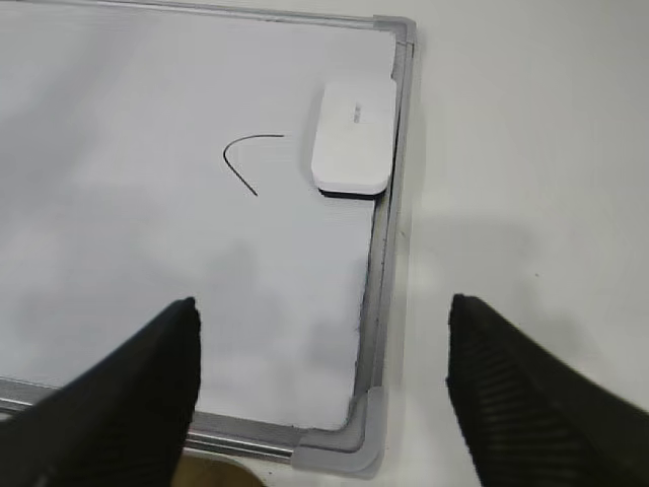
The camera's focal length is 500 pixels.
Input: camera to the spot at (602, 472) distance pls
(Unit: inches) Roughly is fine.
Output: 2 inches.
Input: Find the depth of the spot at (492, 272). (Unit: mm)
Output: 358 millimetres.
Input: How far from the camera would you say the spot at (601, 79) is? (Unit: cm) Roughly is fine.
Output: 48 centimetres.
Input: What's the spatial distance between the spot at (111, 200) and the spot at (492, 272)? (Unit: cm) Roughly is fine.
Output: 29 centimetres.
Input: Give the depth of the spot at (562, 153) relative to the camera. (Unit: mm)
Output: 426 millimetres.
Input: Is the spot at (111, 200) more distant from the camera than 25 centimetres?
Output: Yes.
